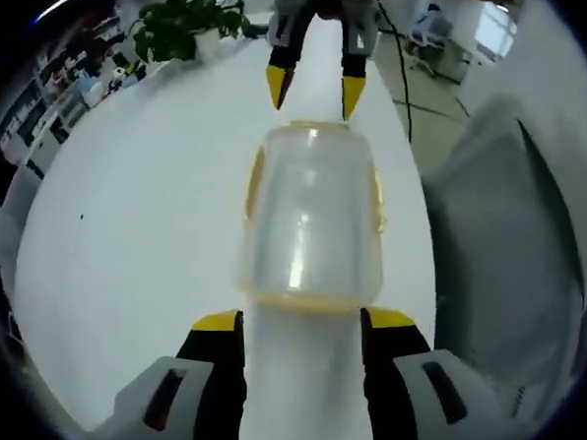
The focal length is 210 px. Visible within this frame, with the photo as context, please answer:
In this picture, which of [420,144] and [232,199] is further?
[420,144]

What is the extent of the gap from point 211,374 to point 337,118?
0.367 meters

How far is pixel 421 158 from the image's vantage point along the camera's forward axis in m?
1.310

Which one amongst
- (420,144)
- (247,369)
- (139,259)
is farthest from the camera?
(420,144)

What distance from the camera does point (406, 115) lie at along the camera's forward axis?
1.515 m

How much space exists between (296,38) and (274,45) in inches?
0.92

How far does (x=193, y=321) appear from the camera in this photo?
19.0cm

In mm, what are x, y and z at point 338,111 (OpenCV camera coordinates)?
(79, -193, 332)

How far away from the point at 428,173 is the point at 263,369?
1.097ft

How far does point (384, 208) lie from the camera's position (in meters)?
0.247

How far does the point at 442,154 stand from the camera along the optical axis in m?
1.336

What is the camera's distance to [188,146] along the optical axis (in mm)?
304

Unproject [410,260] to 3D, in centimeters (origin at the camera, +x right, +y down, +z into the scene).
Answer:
(13.7, 4.9, 21.6)

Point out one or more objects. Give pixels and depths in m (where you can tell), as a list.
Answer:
- clear plastic food container (311, 219)
- white table (129, 233): 0.236 m
- potted plant (183, 22)
- pale mesh garment (503, 233)

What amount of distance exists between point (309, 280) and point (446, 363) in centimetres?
16.2

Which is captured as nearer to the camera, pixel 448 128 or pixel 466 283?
pixel 466 283

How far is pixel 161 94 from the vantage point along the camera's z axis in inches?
16.25

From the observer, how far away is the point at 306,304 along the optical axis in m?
0.197
